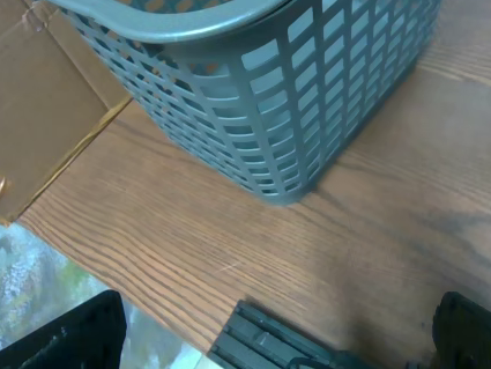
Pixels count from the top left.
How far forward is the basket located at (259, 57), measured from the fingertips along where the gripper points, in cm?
Around 16.7 cm.

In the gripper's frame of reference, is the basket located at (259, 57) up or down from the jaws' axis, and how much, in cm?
Up by 3.8 cm.

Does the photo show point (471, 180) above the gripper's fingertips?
Yes.

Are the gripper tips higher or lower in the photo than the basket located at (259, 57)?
Lower.

